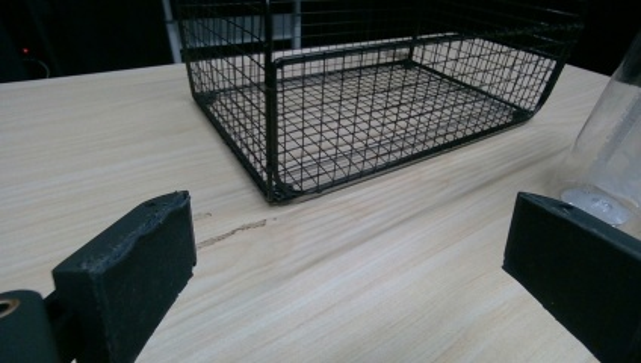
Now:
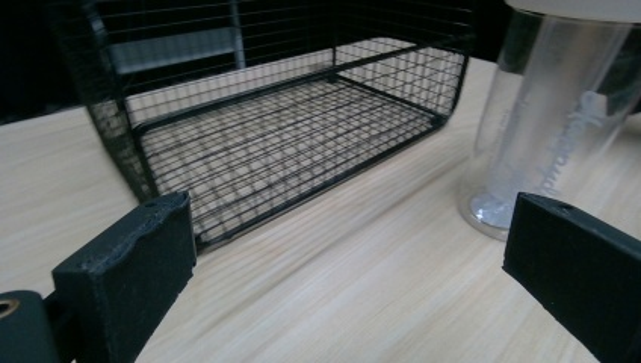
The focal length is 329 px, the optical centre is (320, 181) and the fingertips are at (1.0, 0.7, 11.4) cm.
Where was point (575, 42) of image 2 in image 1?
out of view
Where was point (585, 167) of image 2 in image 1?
out of view
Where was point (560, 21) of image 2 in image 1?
out of view
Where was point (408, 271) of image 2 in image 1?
[499, 248]
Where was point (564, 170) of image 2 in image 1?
out of view
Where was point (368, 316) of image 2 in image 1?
[460, 282]
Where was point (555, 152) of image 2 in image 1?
out of view
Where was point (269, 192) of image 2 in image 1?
[356, 157]
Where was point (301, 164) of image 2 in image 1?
[384, 135]
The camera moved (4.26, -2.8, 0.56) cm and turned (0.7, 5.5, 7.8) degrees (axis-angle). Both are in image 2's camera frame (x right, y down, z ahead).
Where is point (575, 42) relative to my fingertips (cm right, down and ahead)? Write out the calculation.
In image 1: out of view, so can't triangulate
Estimated depth ~ 15.6 cm
Right of the camera ~ 12.2 cm
Down from the camera ~ -6.7 cm
Offset = (right, down, depth) - fingertips = (12.2, -6.7, 15.6) - (1.0, 0.7, 11.4) = (11.2, -7.4, 4.2) cm
Would the fingertips close on that exact spot? no
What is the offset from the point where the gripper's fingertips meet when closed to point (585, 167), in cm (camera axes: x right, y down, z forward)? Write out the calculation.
In image 1: out of view, so can't triangulate
Estimated depth ~ 19.3 cm
Right of the camera ~ 15.7 cm
Down from the camera ~ -0.9 cm
Offset = (right, down, depth) - fingertips = (15.7, -0.9, 19.3) - (1.0, 0.7, 11.4) = (14.7, -1.6, 7.9) cm
Would the fingertips close on that exact spot? no
